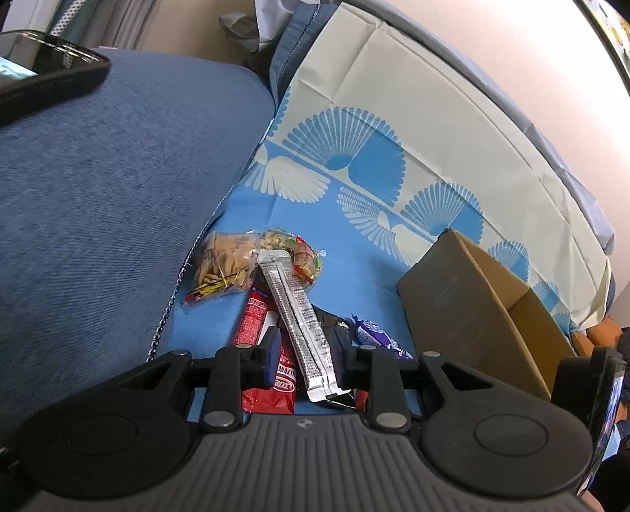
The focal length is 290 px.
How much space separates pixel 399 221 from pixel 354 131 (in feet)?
0.734

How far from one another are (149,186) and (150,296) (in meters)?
0.052

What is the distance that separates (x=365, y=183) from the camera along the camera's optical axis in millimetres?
603

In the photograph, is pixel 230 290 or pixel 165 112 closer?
pixel 165 112

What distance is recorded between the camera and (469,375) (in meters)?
0.074

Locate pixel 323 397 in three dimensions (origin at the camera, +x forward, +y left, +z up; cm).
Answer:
(20.7, -1.2, -10.3)

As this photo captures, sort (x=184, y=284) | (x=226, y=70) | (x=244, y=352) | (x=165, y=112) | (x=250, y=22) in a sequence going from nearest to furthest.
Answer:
(x=244, y=352)
(x=165, y=112)
(x=184, y=284)
(x=226, y=70)
(x=250, y=22)

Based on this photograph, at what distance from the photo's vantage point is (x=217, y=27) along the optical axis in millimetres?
559

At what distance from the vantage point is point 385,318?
14.76 inches

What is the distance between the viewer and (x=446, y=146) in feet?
1.913

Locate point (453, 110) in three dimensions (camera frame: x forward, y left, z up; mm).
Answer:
(549, -338, 351)

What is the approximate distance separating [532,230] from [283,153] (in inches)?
30.07

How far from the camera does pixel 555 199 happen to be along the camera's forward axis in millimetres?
664

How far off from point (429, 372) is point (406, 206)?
0.605 meters

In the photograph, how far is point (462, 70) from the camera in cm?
51.7

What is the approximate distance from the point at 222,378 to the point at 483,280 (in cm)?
31.0

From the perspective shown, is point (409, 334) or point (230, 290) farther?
point (409, 334)

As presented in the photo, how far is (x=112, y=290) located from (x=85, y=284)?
1.5cm

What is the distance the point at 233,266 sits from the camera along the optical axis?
244 millimetres

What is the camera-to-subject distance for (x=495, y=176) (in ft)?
2.044

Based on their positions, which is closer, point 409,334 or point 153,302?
point 153,302

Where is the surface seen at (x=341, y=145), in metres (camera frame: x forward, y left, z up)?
(0.564, -0.069, 0.239)

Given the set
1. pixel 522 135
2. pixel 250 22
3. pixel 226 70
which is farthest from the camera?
pixel 522 135
